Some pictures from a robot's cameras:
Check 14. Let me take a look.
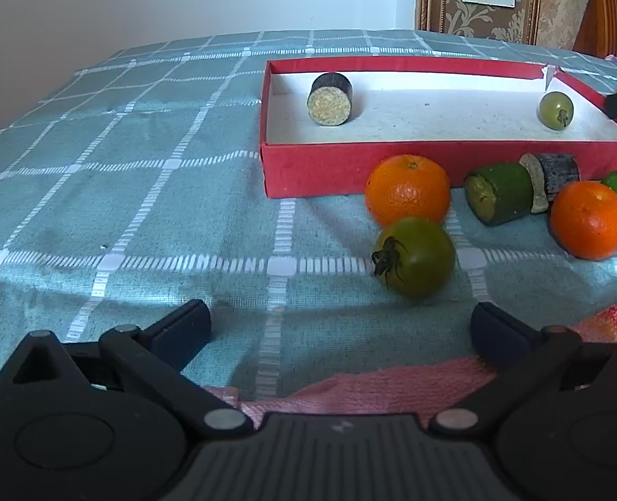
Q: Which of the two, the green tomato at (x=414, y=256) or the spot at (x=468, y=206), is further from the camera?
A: The spot at (x=468, y=206)
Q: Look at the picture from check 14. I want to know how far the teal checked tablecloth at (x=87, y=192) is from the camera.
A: Roughly 0.242 meters
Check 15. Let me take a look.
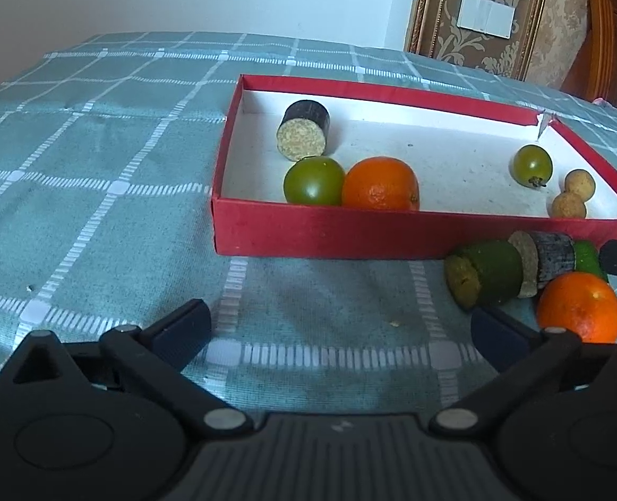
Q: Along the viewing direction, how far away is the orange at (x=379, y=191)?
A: Roughly 0.183 meters
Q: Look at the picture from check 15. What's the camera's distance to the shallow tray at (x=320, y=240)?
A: Roughly 0.185 meters
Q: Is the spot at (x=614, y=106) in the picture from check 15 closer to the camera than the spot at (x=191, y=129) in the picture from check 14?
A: Nope
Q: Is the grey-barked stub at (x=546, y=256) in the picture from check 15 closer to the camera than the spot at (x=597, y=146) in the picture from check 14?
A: Yep
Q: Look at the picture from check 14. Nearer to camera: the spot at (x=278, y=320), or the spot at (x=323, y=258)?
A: The spot at (x=278, y=320)
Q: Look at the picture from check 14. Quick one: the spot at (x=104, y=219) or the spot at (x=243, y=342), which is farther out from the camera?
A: The spot at (x=104, y=219)
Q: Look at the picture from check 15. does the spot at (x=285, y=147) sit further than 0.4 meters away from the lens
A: Nope
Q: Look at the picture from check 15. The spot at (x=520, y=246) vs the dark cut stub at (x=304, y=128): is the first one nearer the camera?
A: Yep
